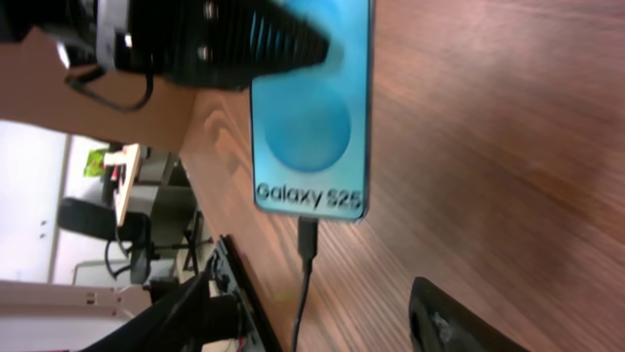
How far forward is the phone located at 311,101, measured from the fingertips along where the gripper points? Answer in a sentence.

The approach-axis offset between the TCP and the phone located at 311,101 is 0.096 m.

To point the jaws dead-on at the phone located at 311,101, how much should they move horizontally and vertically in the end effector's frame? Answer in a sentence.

The lateral and vertical move bringing the gripper in line with the phone located at 311,101 is 0.000 m right and 0.037 m up.

